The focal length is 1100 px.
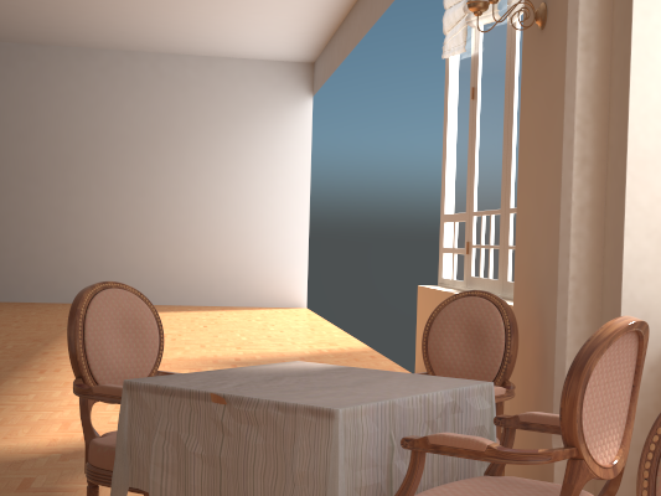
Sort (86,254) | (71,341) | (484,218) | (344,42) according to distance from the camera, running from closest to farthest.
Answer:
1. (71,341)
2. (484,218)
3. (344,42)
4. (86,254)

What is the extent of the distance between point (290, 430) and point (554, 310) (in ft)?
4.42

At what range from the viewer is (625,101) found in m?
3.60

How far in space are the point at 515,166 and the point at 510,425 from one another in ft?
10.5

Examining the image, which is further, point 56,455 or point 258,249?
point 258,249

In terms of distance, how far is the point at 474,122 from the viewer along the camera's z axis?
703 cm

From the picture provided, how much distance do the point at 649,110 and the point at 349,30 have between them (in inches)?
419

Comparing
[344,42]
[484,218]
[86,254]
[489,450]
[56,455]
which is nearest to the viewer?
[489,450]

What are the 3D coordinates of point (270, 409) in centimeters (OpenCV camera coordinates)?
(-15, 42, 284)

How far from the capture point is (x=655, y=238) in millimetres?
3589

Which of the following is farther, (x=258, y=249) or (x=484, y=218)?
(x=258, y=249)

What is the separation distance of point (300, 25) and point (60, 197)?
5133 millimetres

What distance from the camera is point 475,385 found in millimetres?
3245

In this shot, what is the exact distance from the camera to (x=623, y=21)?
12.0 ft

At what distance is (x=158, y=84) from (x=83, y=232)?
2.61 m

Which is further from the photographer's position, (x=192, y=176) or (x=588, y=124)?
(x=192, y=176)

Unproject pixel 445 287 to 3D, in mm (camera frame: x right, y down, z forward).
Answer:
(811, 275, 7686)

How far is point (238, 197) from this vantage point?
18.0m

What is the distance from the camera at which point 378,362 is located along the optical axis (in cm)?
1008

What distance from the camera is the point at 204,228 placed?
17.9m

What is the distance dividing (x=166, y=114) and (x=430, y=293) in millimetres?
11134

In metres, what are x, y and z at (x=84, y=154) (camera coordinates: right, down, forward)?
(-3.82, -1.46, 17.67)

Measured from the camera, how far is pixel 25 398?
7.39 meters
